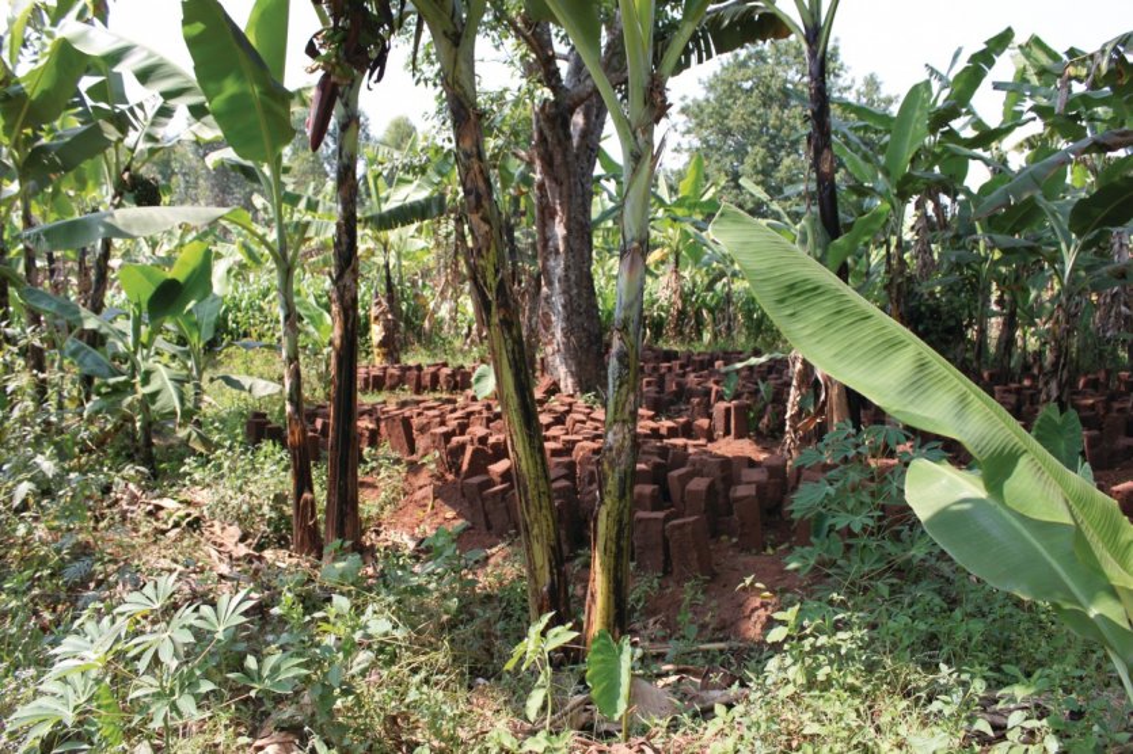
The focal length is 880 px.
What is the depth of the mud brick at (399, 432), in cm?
643.8
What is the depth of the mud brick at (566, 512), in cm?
439.5
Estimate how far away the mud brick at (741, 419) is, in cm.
605.9
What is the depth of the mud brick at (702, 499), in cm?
416.0
